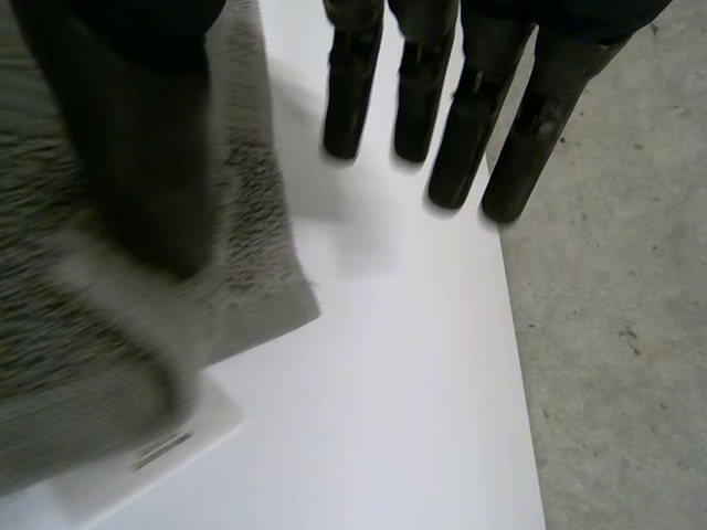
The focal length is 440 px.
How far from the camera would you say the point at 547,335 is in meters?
0.458

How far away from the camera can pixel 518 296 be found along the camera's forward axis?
471 mm

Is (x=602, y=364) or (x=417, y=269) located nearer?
(x=417, y=269)

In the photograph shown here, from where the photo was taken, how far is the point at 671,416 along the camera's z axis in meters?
0.403

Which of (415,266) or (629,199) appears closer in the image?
(415,266)

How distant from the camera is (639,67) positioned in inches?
15.80

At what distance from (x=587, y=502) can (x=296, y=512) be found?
420mm

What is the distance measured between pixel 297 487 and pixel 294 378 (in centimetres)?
4.0

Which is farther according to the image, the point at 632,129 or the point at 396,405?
the point at 632,129

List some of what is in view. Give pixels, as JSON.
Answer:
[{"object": "white label", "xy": [164, 449]}, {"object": "towel", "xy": [66, 331]}]

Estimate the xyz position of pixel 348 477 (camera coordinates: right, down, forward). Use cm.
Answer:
(0.0, 9.4, 18.8)

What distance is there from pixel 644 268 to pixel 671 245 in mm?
30

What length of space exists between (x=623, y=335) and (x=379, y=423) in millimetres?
325

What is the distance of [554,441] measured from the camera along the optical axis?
46.0 cm

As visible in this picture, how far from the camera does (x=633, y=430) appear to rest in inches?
16.53

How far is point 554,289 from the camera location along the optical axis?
0.452 meters

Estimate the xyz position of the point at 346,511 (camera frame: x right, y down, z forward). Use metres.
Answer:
(-0.001, 0.106, 0.182)

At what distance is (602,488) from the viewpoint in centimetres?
43.7
